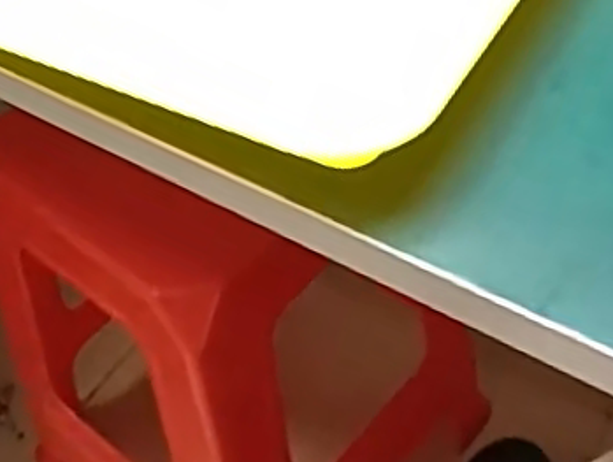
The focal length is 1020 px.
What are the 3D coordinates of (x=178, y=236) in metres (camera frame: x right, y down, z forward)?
(-0.082, 0.003, 0.654)

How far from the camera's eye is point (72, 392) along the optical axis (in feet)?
3.72

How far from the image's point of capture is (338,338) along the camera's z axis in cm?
93.5

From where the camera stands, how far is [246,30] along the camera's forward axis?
1.395ft

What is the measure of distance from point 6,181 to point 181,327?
0.643 ft

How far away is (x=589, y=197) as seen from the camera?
13.41 inches

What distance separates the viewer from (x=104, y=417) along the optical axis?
1.17 m

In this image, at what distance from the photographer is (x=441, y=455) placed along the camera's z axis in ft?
3.34

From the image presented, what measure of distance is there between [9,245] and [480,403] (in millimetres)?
523

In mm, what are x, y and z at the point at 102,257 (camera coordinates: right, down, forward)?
(-138, 17, 699)

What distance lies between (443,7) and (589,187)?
0.384 ft

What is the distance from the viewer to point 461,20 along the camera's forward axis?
0.41 meters

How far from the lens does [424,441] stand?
0.98 metres

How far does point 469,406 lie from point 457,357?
0.09 meters

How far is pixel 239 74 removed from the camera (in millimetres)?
413

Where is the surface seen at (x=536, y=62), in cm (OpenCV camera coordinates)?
(8.8, -6.5, 38.6)
